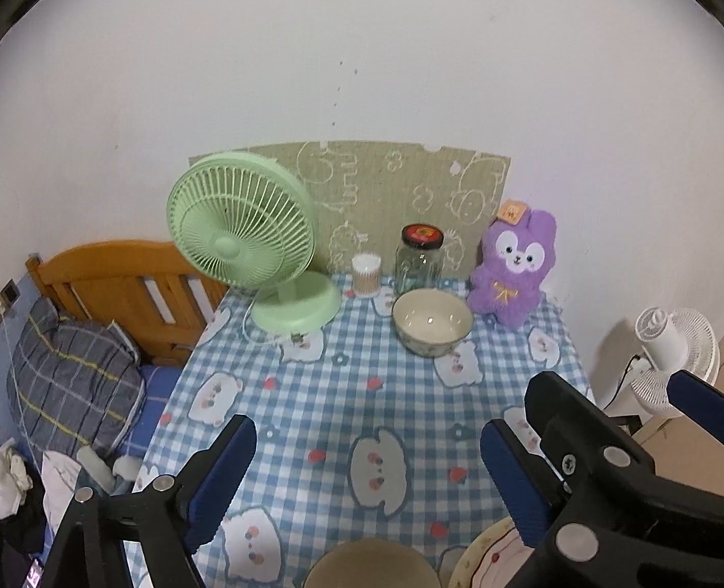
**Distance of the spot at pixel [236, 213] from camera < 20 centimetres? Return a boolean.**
false

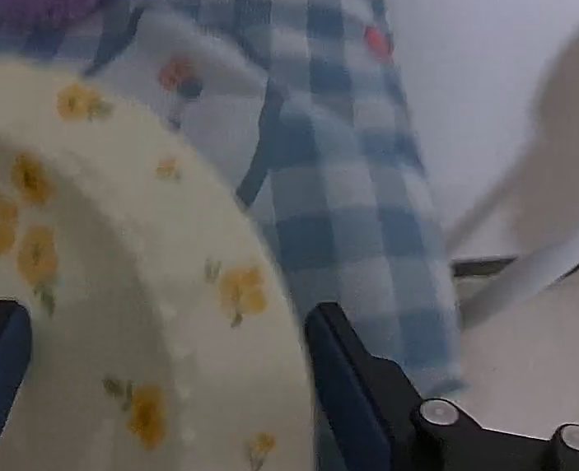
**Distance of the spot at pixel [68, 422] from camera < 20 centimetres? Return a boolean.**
true

